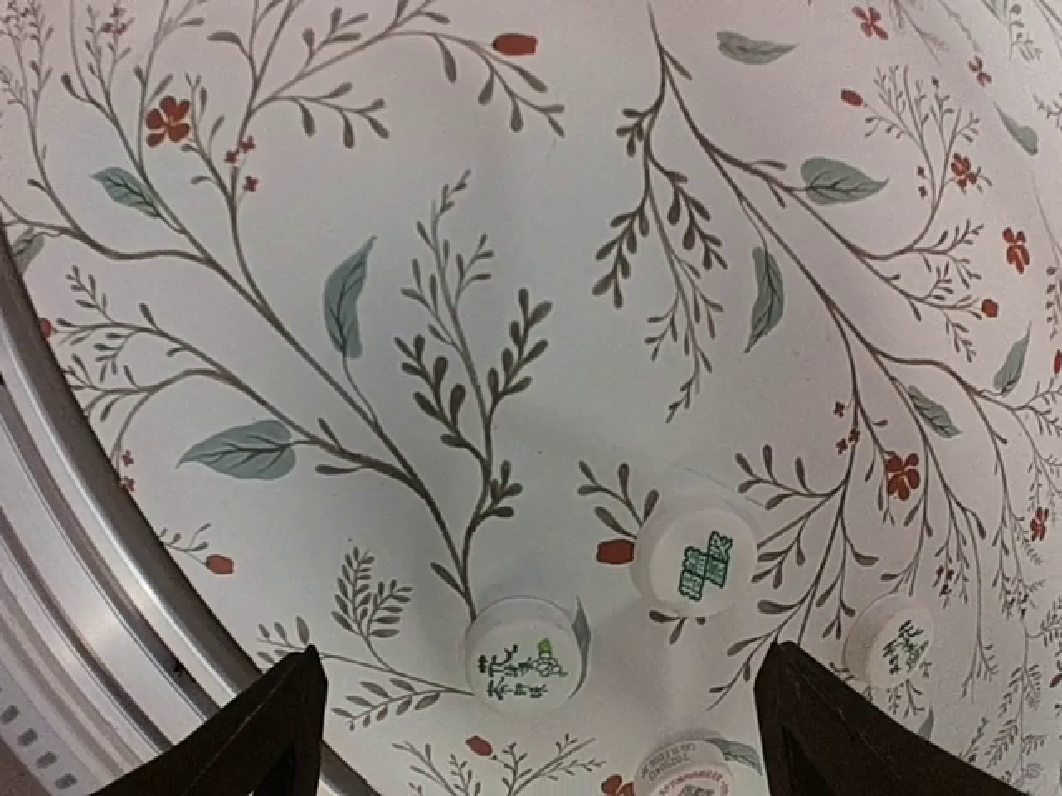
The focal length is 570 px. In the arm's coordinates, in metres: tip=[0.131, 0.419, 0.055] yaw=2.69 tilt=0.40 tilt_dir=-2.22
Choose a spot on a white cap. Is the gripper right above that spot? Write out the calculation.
White cap: at (525, 664)
Where the gripper would land: (527, 604)
Offset right in the picture ≈ -0.001 m
Offset up in the picture ≈ -0.014 m
Picture right, in the arm's axes = (cos(yaw), sin(yaw)) = (cos(2.69), sin(2.69)) = (-0.900, 0.436)
Picture up, in the arm's axes = (-sin(yaw), cos(yaw)) = (-0.436, -0.900)
Move = offset right × picture right + offset up × picture up = -0.001 × (-0.900, 0.436) + (-0.014) × (-0.436, -0.900) = (0.007, 0.012) m
Goal = tip + move = (0.131, 0.419) + (0.007, 0.012) = (0.138, 0.431) m
Distance to move = √(0.007² + 0.012²) = 0.014 m
Lined up (within 0.02 m)? 0.014 < 0.02, so yes
